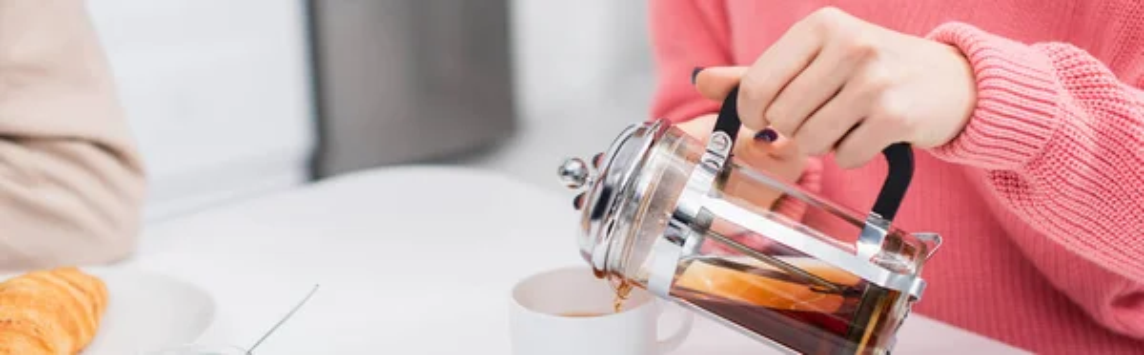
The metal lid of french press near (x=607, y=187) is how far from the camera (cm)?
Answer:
The metal lid of french press near (x=607, y=187) sits about 106.4 centimetres away.
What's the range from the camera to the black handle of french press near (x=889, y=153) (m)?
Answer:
It's roughly 1.082 metres from the lens.
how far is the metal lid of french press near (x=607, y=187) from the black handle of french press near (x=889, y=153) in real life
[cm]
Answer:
My estimate is 16.9 centimetres.
